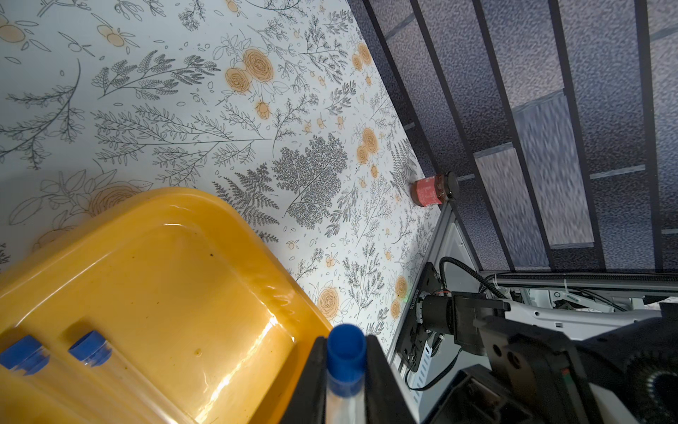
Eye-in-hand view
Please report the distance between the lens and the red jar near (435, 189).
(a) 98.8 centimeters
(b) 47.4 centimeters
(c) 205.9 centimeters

b

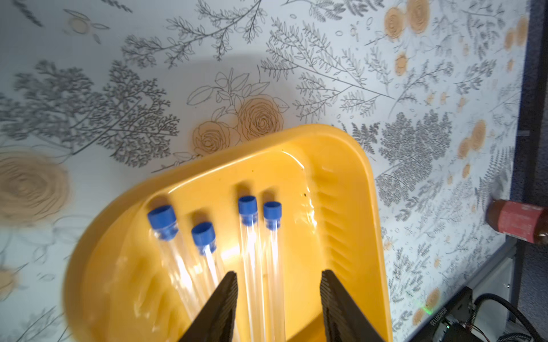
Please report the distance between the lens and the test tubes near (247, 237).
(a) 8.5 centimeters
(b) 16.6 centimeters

b

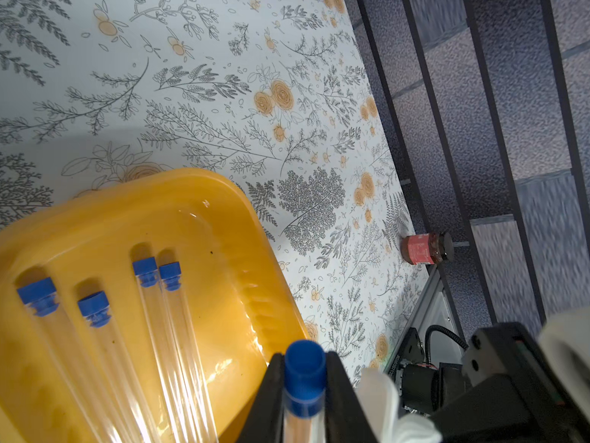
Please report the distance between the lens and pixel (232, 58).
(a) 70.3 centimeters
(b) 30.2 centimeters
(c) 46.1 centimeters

b

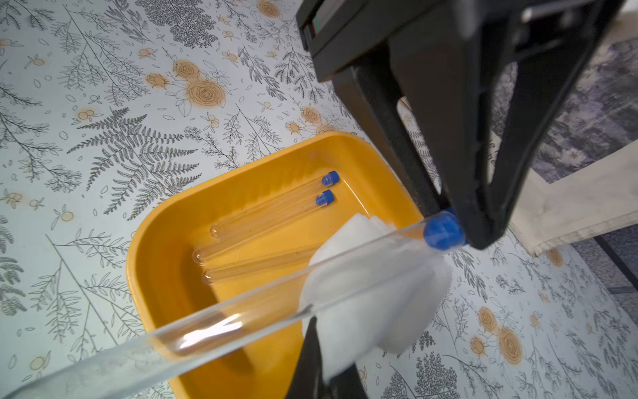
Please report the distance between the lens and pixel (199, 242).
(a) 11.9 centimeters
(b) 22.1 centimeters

b

